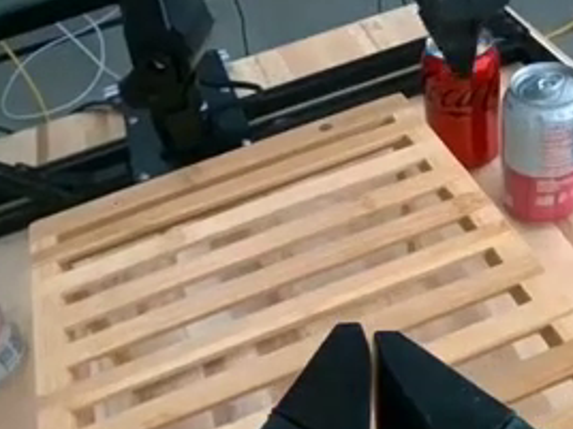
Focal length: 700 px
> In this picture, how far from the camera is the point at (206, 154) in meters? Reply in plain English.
Its depth is about 0.692 m.
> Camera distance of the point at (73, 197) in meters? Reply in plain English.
About 0.707 m.
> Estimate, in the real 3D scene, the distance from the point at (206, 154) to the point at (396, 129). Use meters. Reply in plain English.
It's about 0.297 m.
